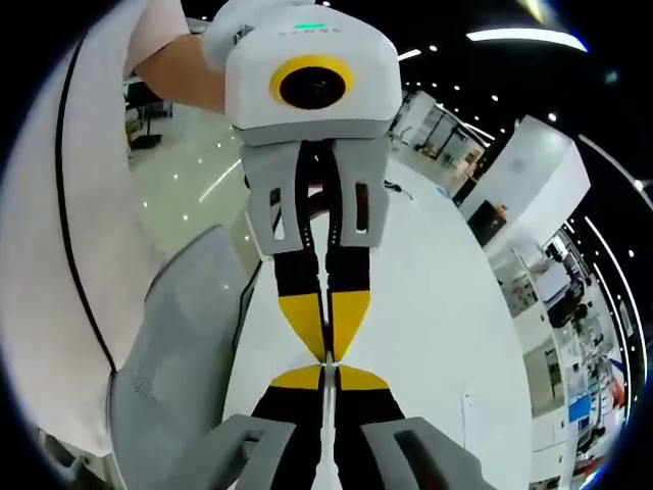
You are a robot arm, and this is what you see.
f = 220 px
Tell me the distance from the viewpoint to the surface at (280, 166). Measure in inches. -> It's about 3.5 in away.
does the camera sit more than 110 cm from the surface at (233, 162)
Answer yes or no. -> Yes.
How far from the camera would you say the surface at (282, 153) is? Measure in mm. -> The surface at (282, 153) sits about 87 mm away.
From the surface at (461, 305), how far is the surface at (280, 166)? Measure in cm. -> roughly 78.8 cm
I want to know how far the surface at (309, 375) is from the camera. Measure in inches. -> 3.5 in or so.
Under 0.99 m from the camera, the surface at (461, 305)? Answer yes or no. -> Yes.
